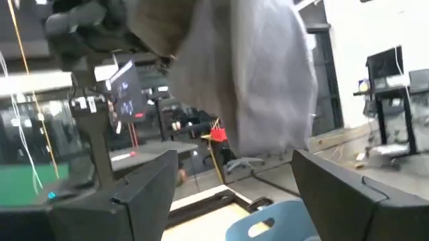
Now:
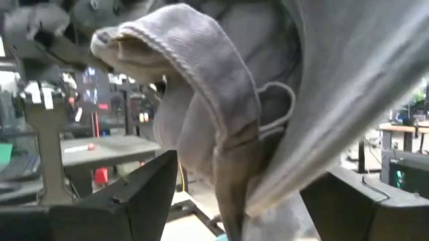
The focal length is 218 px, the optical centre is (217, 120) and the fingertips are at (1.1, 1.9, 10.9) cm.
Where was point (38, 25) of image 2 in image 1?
[77, 22]
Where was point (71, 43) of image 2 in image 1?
[105, 30]
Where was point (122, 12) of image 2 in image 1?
out of view
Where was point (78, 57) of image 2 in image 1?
[110, 44]
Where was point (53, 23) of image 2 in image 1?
[92, 17]
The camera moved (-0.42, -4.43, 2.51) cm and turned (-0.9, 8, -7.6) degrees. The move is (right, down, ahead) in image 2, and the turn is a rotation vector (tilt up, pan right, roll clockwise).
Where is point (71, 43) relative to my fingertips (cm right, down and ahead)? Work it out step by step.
In image 1: (105, 30)
Lens distortion: small
Without the rotation = (105, 30) rotated by (0.9, -8, 7.6) degrees = (77, 1)
Parallax in y = 1 - 43 = -42 px
Pixels from centre = 1 - 120 = -119 px
Depth = (focal length * move down - pixels from centre * move ahead) / parallax = (218 * (-4.43) - (-119) * 2.51) / (-42) = (-965.74 - (-298.69)) / (-42) = -667.05 / (-42) = 15.9 cm
Right of the camera: about -10.9 cm
Down from the camera: about -5.7 cm
Offset = (right, down, depth) - fingertips = (-10.9, -5.7, 15.9) - (1.1, 1.9, 10.9) = (-12.0, -7.6, 5.0) cm
Would closing now pinch that exact spot? no
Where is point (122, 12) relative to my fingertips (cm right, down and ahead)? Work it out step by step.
In image 1: out of view, so can't triangulate
Depth by eye: about 15.9 cm
Right of the camera: about -7.1 cm
Down from the camera: about -8.0 cm
Offset = (right, down, depth) - fingertips = (-7.1, -8.0, 15.9) - (1.1, 1.9, 10.9) = (-8.2, -9.9, 5.0) cm
Would closing now pinch that exact spot? no
